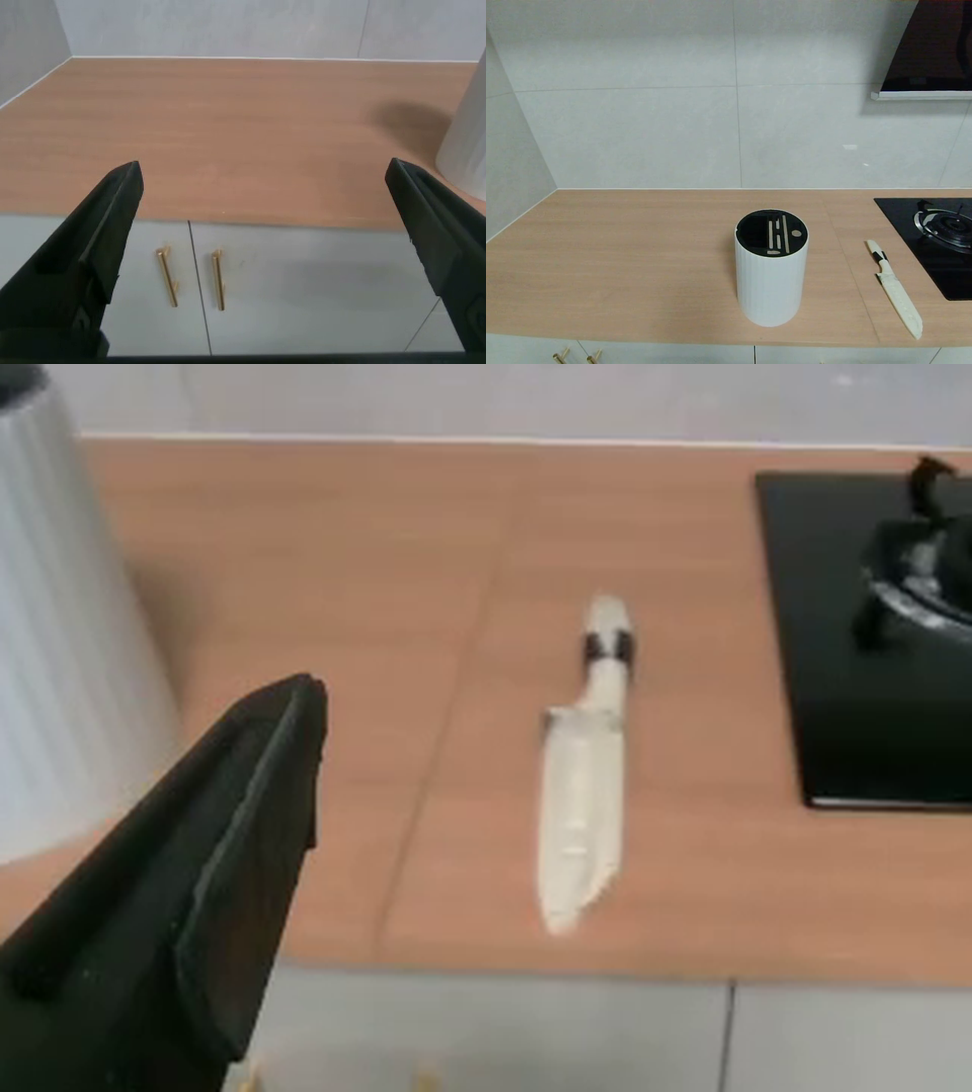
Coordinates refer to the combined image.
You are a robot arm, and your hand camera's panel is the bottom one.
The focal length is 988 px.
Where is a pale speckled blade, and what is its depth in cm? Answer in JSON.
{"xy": [585, 766], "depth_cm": 49.8}
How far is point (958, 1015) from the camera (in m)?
0.45
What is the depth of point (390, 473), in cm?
83.6
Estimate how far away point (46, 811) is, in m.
0.45
